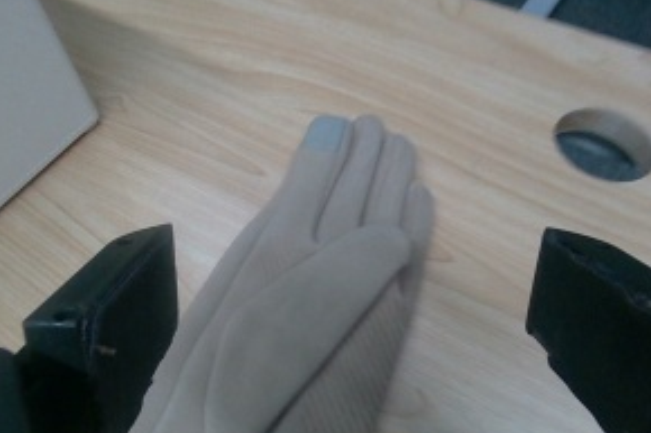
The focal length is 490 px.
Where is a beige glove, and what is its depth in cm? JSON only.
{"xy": [254, 429], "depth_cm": 18.1}
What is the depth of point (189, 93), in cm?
27.5
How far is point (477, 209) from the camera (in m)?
0.230
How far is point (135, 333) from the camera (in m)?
0.081
